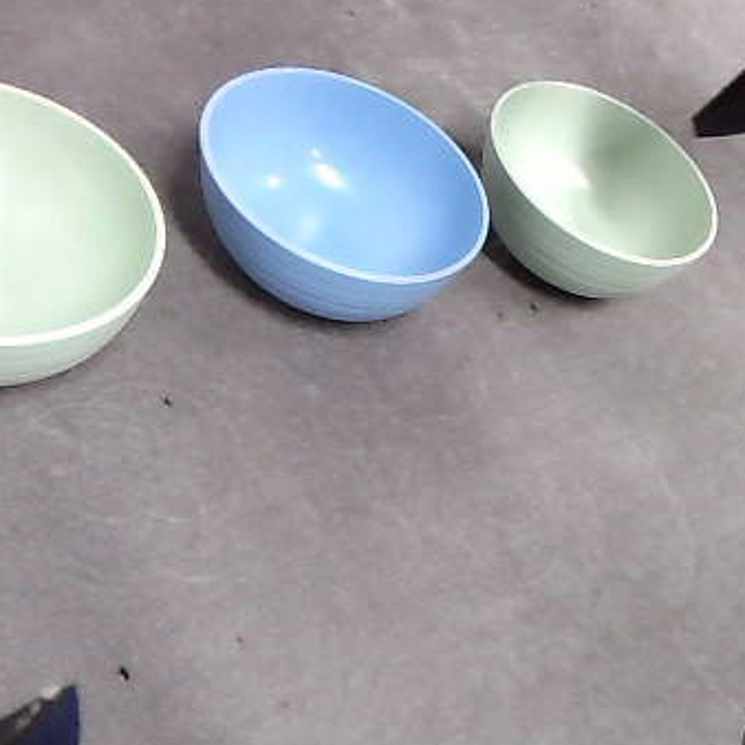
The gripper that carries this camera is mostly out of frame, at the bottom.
Depth aside, aligning with the blue bowl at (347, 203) needs a move of 1.4 in left and 1.6 in up.
The axial distance from the jaws to the blue bowl is 16.3 in.
